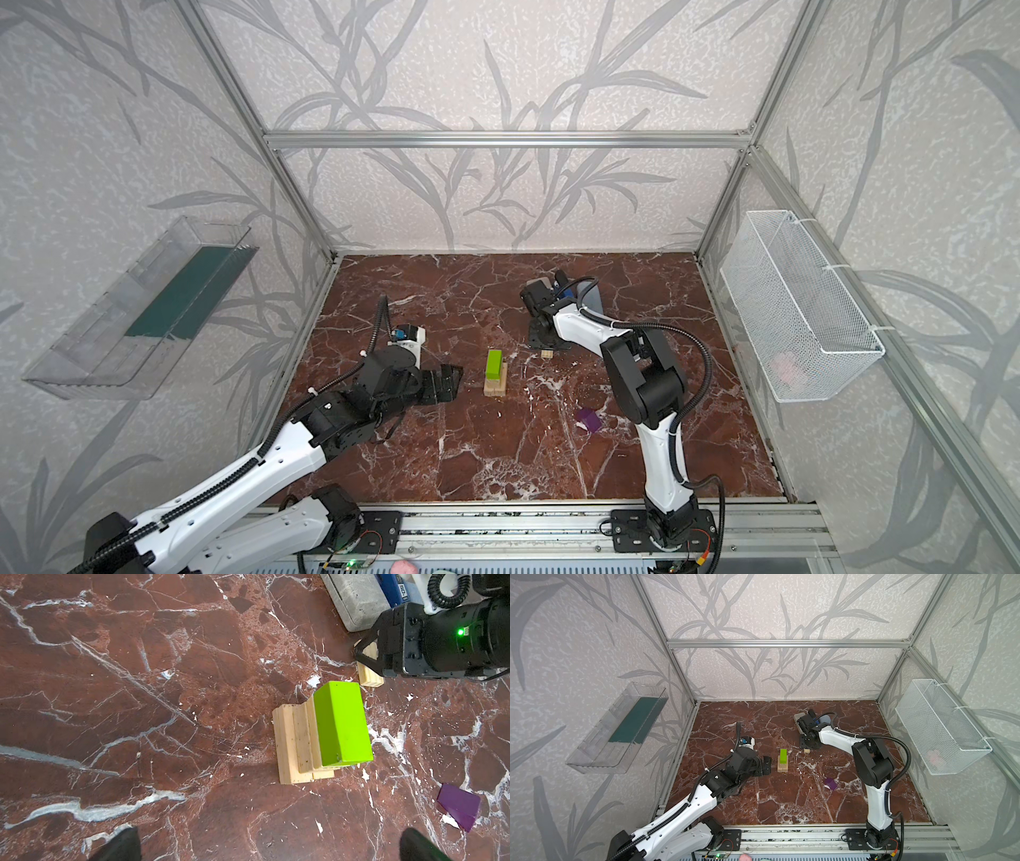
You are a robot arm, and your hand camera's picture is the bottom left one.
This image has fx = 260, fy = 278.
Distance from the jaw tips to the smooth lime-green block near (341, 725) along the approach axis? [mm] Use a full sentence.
Projected onto the approach axis, the distance from the fingertips to the smooth lime-green block near (341, 725) comes to 106 mm.

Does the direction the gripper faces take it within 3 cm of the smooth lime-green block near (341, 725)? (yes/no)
no

